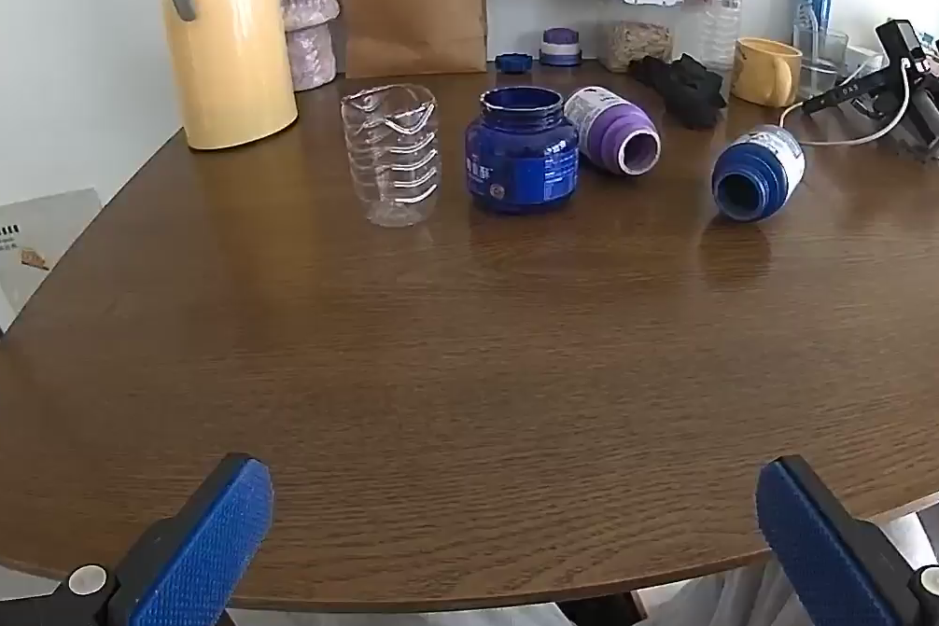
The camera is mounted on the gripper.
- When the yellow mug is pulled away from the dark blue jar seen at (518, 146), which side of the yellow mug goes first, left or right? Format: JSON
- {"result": "right"}
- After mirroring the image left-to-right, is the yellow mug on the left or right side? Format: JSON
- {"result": "left"}
